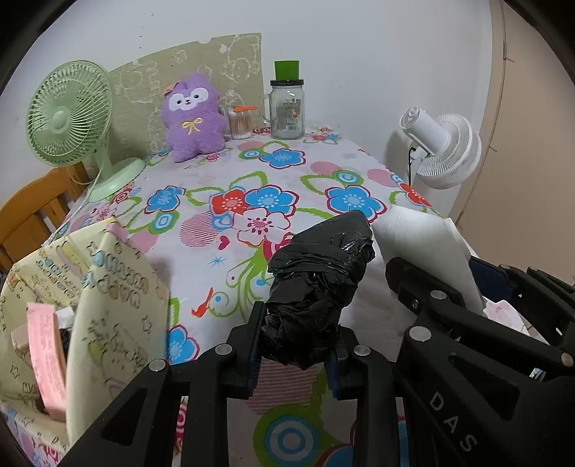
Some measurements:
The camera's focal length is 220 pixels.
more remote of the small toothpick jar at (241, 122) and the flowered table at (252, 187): small toothpick jar
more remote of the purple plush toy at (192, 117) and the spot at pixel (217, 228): purple plush toy at (192, 117)
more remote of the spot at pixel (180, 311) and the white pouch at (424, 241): spot at pixel (180, 311)
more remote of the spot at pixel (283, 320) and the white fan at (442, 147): white fan at (442, 147)
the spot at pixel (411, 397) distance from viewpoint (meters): 0.044
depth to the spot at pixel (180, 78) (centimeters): 36.9
